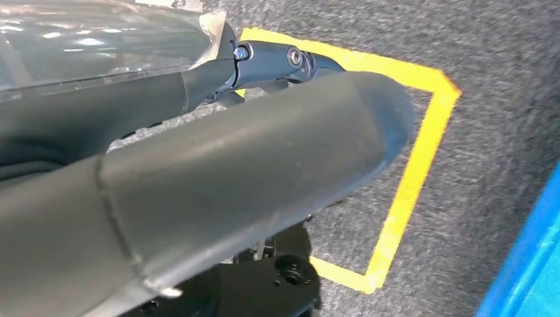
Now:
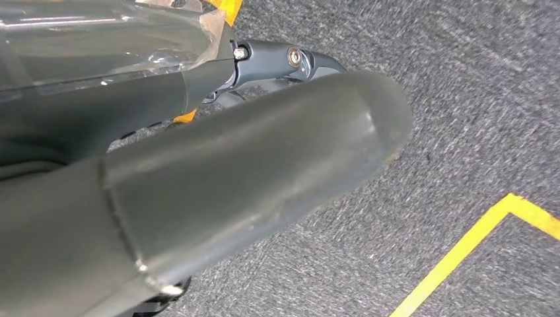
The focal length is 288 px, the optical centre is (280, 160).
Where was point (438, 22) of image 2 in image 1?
out of view
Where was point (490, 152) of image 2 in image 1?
out of view
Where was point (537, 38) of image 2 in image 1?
out of view
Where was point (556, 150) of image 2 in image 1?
out of view
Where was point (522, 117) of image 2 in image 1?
out of view
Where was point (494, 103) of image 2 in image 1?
out of view
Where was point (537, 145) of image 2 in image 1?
out of view
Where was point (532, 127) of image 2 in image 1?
out of view
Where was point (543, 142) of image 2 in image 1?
out of view
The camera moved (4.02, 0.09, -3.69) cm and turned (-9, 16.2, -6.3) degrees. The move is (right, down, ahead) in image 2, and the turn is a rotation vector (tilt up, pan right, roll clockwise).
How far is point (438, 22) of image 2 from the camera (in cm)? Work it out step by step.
Match in image 1: out of view, so can't triangulate
Estimated depth ≈ 25.5 cm
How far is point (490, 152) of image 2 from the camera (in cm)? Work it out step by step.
Match in image 1: out of view, so can't triangulate
Estimated depth ≈ 29.1 cm
